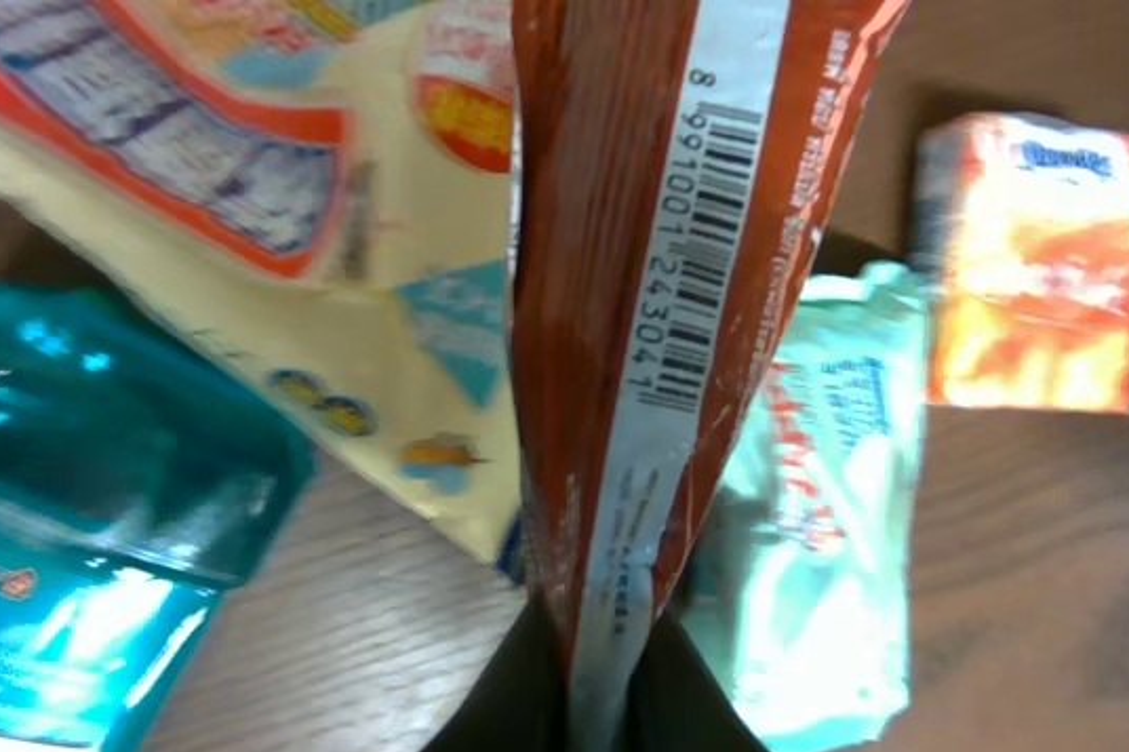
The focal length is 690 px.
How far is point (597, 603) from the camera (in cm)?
6.9
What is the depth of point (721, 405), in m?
0.067
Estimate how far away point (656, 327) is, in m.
0.066
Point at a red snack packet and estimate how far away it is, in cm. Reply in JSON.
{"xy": [691, 97], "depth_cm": 6.4}
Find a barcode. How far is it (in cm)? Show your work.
Pixel: (700, 249)
Endpoints: (663, 407), (734, 108)
Size in pixels = √((734 − 663)² + (407 − 108)²) = 307 px
True size ≈ 2.9 cm
Distance = focal length × true size ÷ size in pixels = 690 × 2.9 ÷ 307 = 6.5 cm
